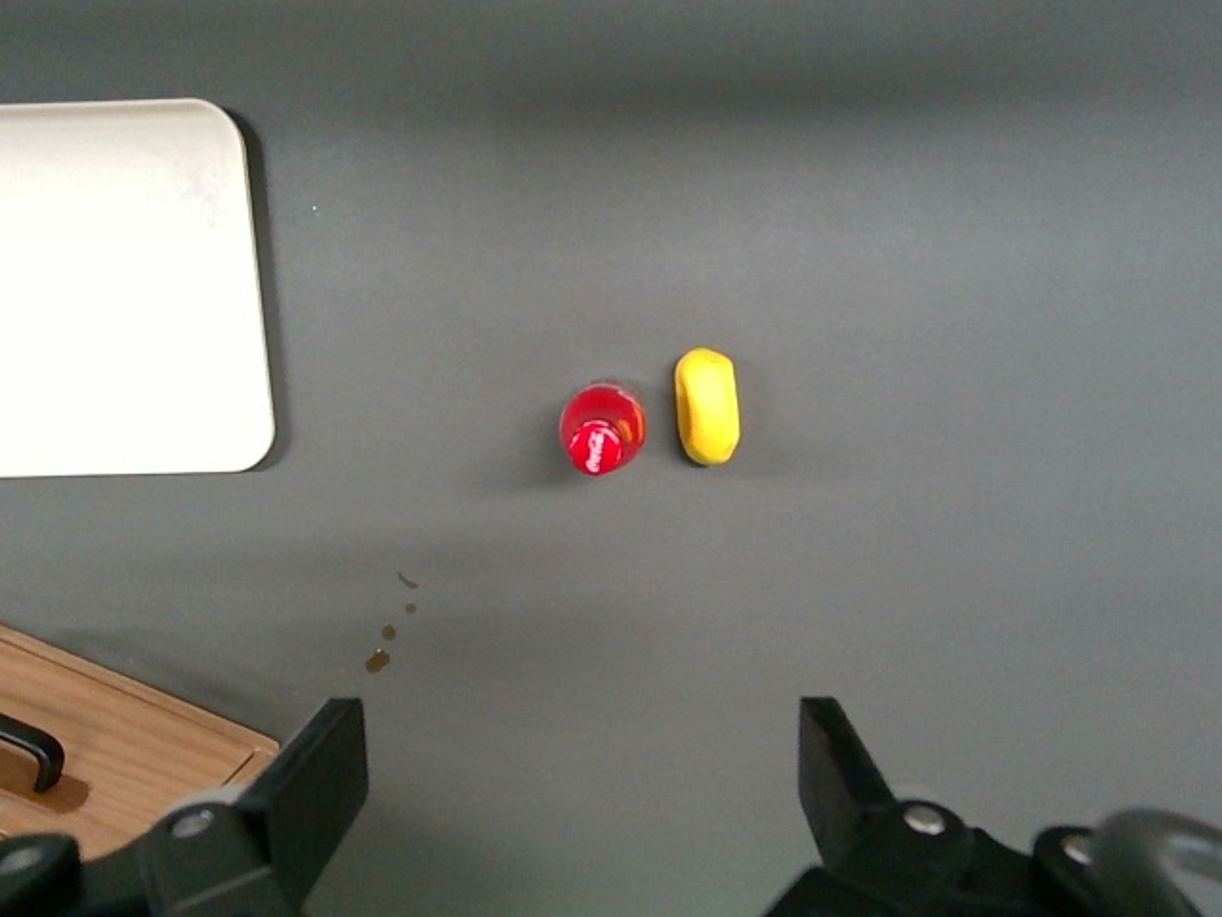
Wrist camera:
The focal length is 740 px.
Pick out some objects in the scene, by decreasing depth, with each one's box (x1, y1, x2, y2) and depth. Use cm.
1. white tray: [0, 99, 275, 478]; 55.1 cm
2. wooden box: [0, 627, 279, 860]; 52.9 cm
3. yellow sponge: [676, 348, 741, 466]; 50.7 cm
4. red bottle: [559, 382, 645, 476]; 37.6 cm

